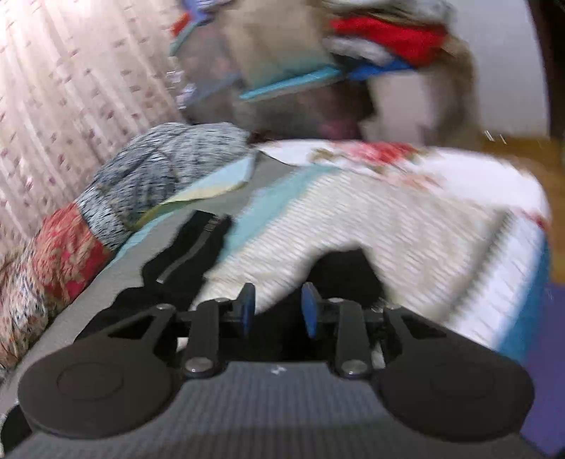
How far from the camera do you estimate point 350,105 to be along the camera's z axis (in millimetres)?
541

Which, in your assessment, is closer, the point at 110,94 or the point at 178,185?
the point at 178,185

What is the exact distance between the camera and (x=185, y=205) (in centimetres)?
61.7

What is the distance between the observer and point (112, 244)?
2.046ft

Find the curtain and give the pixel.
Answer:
(53, 88)

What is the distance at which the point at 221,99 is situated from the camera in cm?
87.5

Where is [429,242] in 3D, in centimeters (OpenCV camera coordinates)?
(14.9, 1.6, 22.8)

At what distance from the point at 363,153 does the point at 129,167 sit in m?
0.67

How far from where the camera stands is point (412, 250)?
23.2cm

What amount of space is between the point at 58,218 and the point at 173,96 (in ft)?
2.86

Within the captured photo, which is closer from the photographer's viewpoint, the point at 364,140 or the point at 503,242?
the point at 503,242

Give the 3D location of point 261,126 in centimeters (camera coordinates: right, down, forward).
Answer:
(-4.7, -30.4, 77.9)

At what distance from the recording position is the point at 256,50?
0.56 m

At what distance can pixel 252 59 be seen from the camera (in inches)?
23.60

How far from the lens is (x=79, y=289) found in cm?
56.7

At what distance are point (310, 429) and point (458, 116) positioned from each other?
58.1cm

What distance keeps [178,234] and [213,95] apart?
681 mm

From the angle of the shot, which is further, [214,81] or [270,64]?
[214,81]
